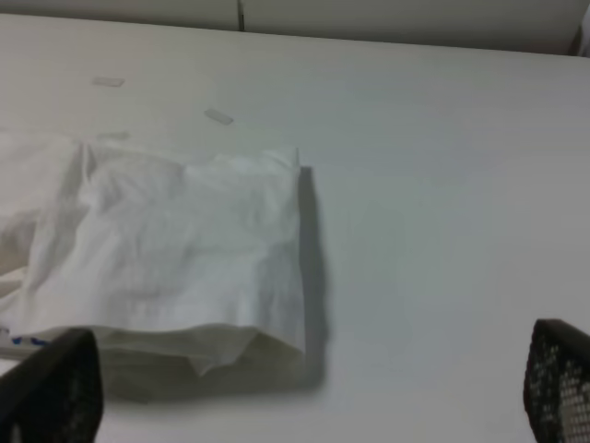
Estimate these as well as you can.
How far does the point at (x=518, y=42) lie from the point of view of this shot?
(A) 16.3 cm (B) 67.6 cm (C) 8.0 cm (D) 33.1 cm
B
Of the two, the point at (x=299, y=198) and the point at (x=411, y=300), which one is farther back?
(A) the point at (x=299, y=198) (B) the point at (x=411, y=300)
A
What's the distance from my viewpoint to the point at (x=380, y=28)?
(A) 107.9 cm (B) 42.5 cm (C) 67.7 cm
C
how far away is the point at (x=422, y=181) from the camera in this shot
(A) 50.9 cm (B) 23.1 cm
A
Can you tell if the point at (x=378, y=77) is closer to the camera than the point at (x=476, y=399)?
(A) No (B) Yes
A
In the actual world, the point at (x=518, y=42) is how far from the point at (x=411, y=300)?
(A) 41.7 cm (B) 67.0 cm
A
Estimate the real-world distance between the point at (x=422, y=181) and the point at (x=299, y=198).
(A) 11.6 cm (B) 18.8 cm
A
